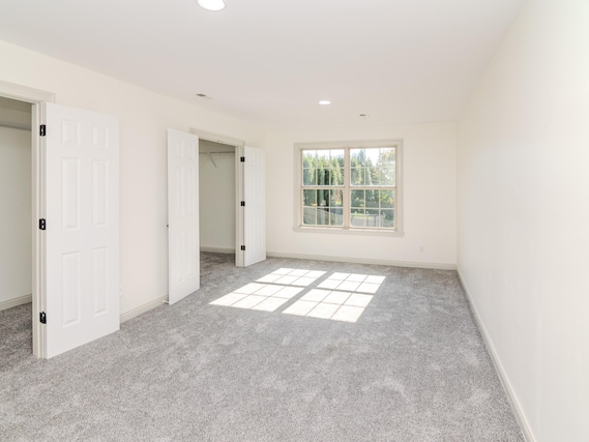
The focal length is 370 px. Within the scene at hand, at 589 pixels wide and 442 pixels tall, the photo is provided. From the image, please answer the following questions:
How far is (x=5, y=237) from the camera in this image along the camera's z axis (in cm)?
407

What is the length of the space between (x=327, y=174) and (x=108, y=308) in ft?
15.2

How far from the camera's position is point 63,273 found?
3.01 m

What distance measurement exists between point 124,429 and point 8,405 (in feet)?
2.78

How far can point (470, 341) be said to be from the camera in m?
3.20

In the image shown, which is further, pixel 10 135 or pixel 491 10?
pixel 10 135

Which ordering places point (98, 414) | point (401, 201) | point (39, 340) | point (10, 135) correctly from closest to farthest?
point (98, 414)
point (39, 340)
point (10, 135)
point (401, 201)

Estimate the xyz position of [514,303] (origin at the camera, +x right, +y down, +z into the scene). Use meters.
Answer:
(1.35, 0.51, 2.27)

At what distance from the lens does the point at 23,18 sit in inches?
92.3

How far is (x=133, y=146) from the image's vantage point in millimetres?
3802

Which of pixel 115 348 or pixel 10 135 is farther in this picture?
pixel 10 135

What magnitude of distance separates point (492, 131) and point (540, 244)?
1586mm

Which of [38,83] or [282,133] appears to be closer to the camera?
[38,83]

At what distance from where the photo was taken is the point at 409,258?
635 cm

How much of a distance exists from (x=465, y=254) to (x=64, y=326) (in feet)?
15.1

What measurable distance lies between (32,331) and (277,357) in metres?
2.24

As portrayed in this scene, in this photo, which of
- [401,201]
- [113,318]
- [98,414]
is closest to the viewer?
[98,414]

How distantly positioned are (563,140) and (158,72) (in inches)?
127

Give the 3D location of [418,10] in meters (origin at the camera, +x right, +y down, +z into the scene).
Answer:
(0.77, -1.30, 2.26)

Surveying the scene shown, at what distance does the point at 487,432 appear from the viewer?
2.00m

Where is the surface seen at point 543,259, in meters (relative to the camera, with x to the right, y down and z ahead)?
(1.19, 0.18, 1.76)

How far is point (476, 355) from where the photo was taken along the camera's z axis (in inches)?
115

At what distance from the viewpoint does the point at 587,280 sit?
1.32m
